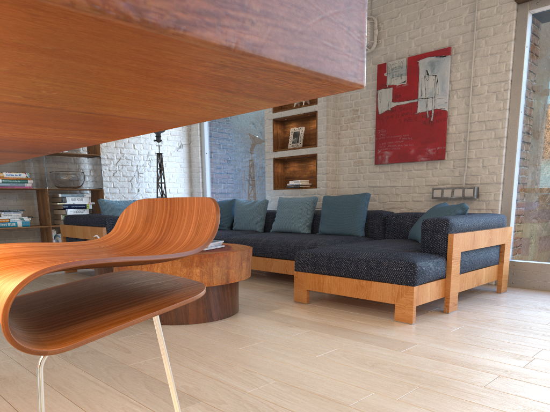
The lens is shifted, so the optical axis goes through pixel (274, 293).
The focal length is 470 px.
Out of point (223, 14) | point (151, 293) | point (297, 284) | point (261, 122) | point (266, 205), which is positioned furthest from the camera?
point (261, 122)

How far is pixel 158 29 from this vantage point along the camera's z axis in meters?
0.25

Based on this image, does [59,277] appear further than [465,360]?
Yes

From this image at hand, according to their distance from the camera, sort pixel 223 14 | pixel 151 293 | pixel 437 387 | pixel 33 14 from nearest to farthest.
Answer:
pixel 33 14 → pixel 223 14 → pixel 151 293 → pixel 437 387

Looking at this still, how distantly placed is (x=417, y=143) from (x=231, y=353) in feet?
10.2

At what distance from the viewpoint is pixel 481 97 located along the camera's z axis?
13.1 ft

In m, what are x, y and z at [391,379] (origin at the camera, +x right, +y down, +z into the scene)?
(0.50, 0.37, 2.02)

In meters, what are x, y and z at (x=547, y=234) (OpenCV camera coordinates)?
(2.25, -0.48, 3.88)

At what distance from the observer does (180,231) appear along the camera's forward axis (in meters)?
0.93

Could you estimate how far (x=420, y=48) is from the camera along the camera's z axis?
430 cm

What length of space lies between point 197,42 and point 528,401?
1.90 meters

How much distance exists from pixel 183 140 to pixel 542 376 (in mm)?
6092

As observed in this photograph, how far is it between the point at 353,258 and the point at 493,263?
130cm

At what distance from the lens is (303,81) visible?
35cm

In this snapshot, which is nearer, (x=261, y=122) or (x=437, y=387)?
(x=437, y=387)

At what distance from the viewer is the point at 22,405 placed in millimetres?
1789

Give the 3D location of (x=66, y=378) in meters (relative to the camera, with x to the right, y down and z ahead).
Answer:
(-0.92, 0.38, 2.07)

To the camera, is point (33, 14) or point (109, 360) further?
point (109, 360)

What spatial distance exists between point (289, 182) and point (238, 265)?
272 centimetres

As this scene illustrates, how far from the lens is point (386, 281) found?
2974 mm

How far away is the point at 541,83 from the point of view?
3.75 metres

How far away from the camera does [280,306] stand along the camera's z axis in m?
3.43

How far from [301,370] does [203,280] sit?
3.35 ft
